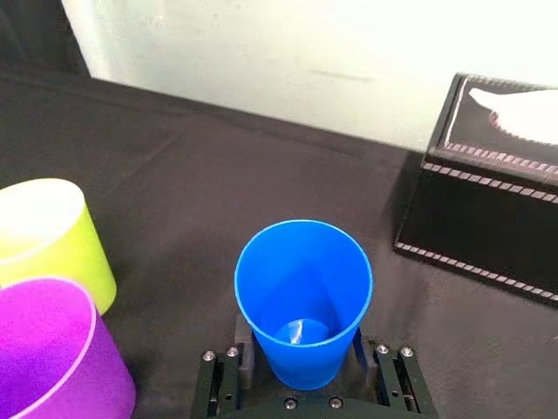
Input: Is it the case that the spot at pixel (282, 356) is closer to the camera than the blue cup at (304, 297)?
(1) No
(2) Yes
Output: 2
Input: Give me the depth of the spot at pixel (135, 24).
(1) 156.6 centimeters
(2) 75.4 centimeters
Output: 2
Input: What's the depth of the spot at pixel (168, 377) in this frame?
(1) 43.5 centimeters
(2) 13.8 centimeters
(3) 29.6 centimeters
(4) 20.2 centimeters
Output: 4
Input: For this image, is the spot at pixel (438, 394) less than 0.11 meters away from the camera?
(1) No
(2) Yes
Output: 1
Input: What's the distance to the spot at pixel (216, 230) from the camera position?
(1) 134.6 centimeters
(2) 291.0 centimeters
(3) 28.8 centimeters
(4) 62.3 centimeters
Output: 3
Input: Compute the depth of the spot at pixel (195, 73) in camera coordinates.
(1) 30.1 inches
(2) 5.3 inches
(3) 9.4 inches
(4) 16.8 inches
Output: 1
